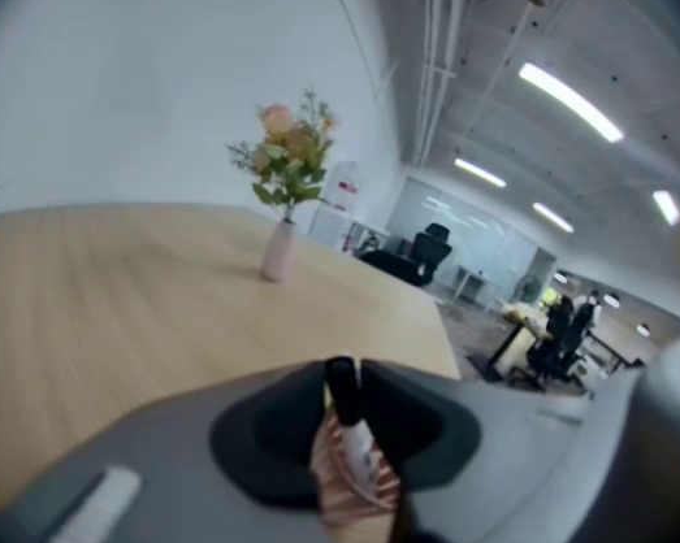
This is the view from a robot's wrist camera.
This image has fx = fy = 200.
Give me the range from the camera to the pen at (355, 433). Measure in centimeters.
It's about 10.2 cm away.
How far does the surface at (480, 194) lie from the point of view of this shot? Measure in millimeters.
Maybe 4202 mm.
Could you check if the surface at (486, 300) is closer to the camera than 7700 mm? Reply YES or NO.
YES
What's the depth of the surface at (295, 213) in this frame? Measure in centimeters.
I'd say 145.2 cm.
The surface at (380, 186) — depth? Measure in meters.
3.769 m from the camera.
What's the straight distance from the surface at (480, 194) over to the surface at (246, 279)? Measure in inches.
Straight line: 226.1 in.
